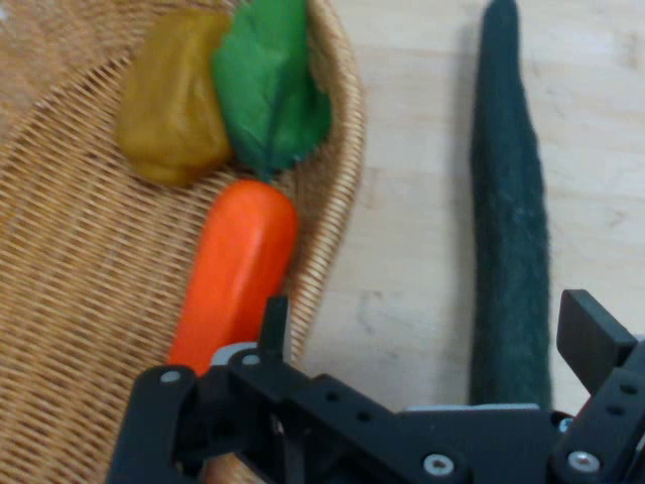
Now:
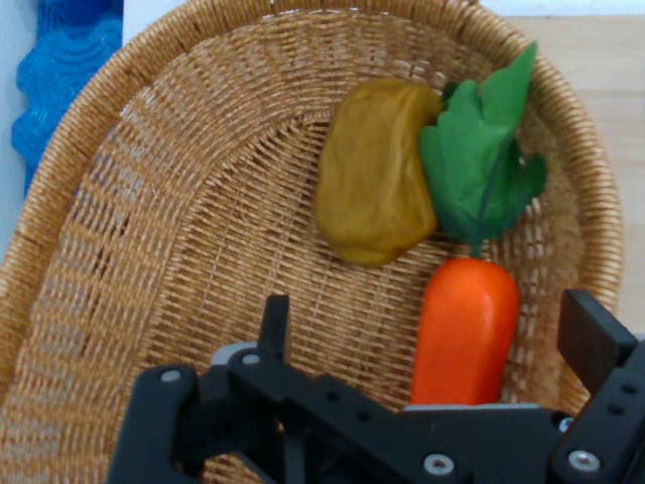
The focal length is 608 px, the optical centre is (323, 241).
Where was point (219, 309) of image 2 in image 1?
[30, 224]
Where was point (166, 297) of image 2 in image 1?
out of view
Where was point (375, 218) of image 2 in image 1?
[163, 132]
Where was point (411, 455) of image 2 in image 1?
on the gripper
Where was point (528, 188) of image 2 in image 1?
[318, 122]
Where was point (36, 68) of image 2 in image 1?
out of view
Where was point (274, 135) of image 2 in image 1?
[107, 64]
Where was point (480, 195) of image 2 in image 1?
[263, 119]
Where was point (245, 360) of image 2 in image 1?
on the gripper
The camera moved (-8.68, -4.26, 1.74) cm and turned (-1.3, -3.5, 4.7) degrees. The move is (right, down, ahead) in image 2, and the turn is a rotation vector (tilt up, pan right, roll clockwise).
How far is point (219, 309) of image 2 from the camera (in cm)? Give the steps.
In image 1: (30, 224)
Lens distortion: small
Corrected for the turn = (30, 224) rotated by (1.3, 3.5, -4.7) degrees = (73, 233)
Shift in x = 73 − 219 = -146 px
Pixels from centre = 73 − 323 = -250 px
Depth = (focal length × move right − pixels from centre × move ahead) / shift = (608 × (-8.68) − (-250) × 1.74) / (-146) = (-5277.44 − (-435)) / (-146) = -4842.44 / (-146) = 33.2 cm
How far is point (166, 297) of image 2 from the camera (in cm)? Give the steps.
In image 1: out of view, so can't triangulate
Depth ≈ 34.5 cm
